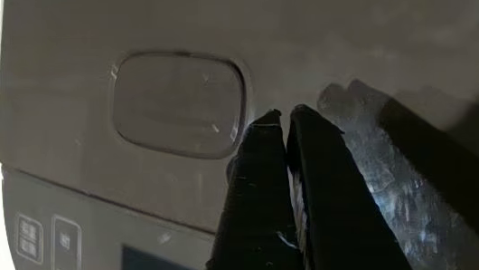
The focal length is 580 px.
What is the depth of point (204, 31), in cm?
18.3
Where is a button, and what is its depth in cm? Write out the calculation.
Position in the image: (179, 104)
Endpoints: (172, 154), (186, 52)
Apparent size = √((186 − 172)² + (154 − 52)²) = 103 px
True size ≈ 3.4 cm
Distance from the camera = focal length × true size ÷ apparent size = 580 × 3.4 ÷ 103 = 19.1 cm
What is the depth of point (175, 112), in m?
0.191
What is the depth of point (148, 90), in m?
0.199
